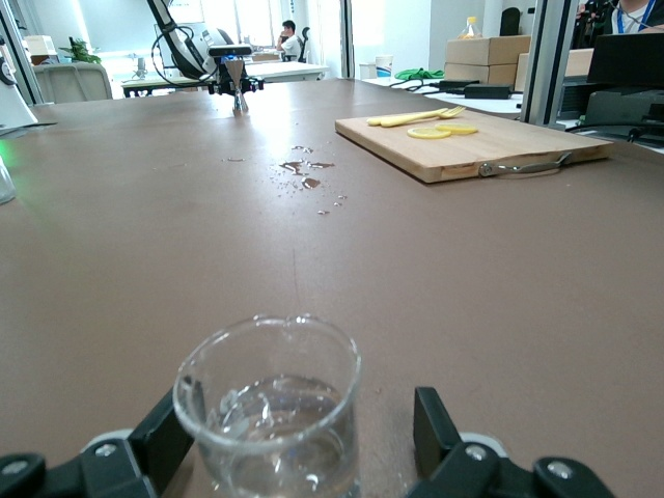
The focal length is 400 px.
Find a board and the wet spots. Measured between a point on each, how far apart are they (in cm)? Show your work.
Board: at (488, 145), depth ≈ 47.4 cm
Wet spots: at (308, 181), depth ≈ 44.5 cm
Offset across the image ≈ 21.6 cm
Depth offset = 47.4 - 44.5 = 2.9 cm
Straight-line distance = √(offset across the image² + depth offset²) = √(21.6² + 2.9²) = 21.8 cm
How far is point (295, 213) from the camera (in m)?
0.363
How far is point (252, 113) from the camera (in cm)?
94.0
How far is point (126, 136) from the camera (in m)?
0.762
